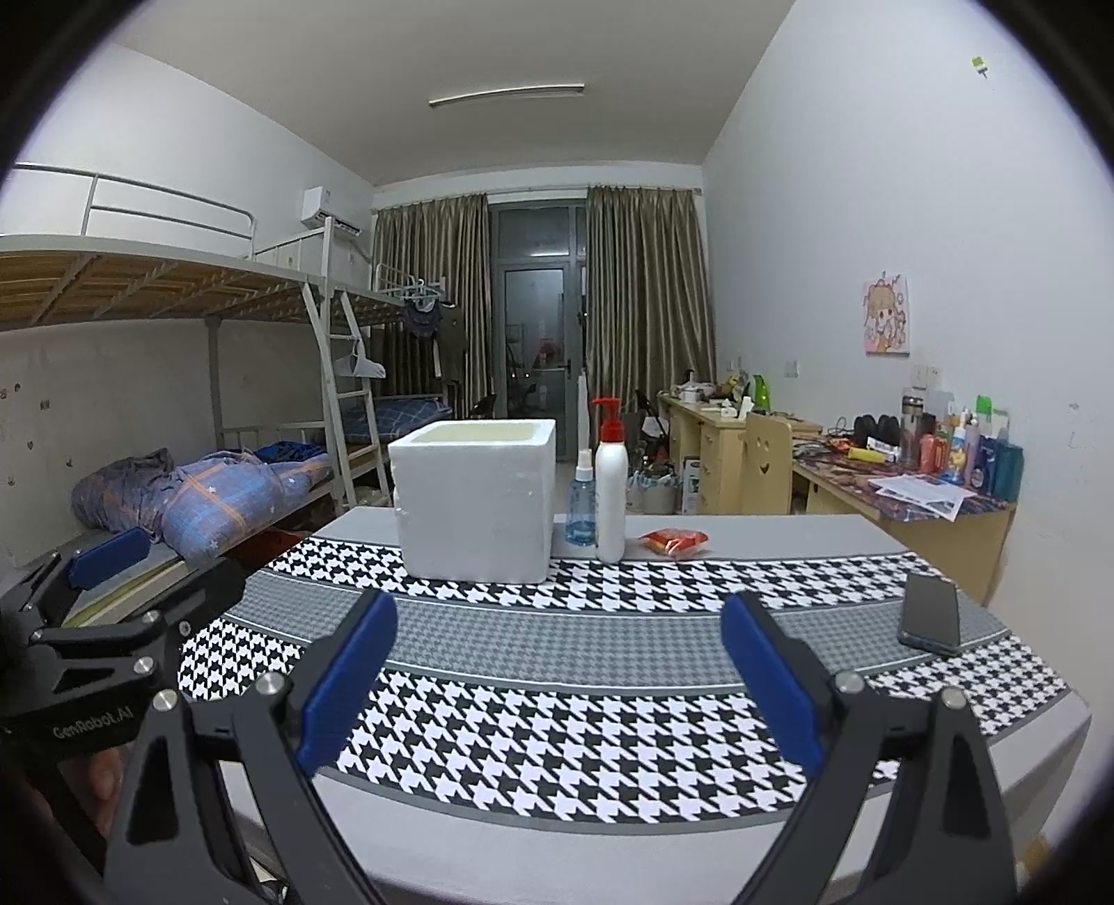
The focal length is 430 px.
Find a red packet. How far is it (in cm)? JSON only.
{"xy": [674, 540], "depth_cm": 52.5}
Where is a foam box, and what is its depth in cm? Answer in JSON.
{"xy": [474, 509], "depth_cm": 44.6}
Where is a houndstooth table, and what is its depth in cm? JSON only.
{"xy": [558, 725], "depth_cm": 26.4}
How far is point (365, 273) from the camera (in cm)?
372.7
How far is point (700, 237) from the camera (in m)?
3.49
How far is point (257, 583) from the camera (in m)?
0.43
